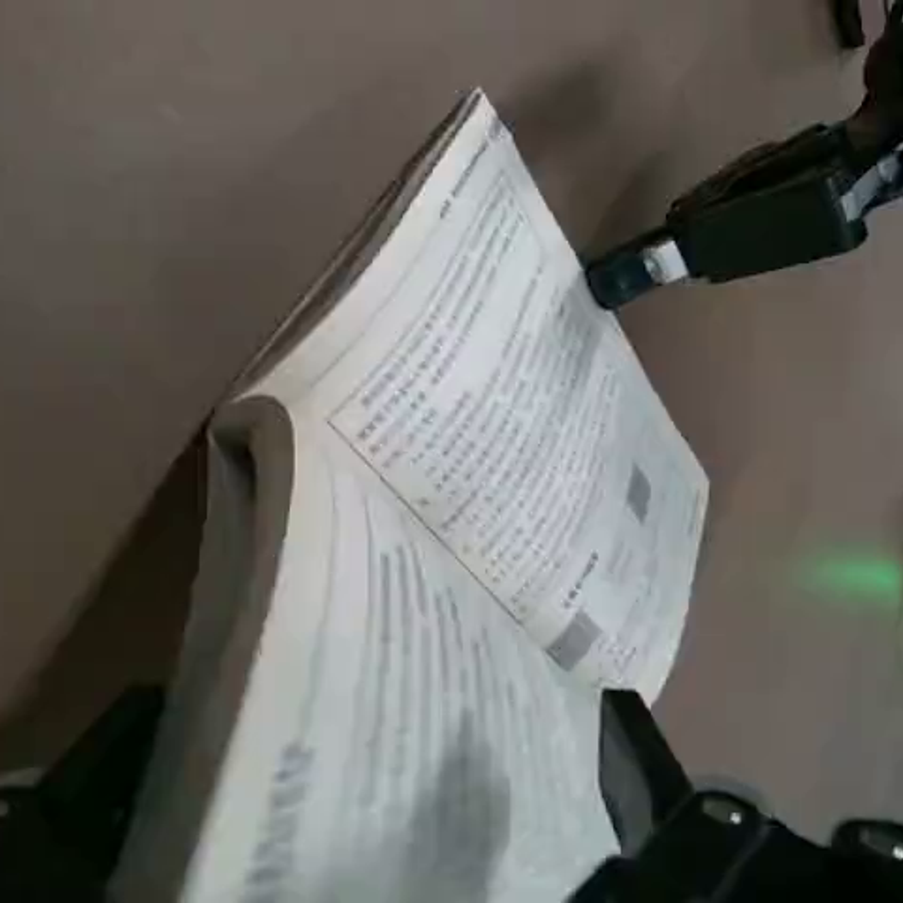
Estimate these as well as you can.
Prompt: How far must the fingertips go to be at the book? Use metres.
Response: 0.094

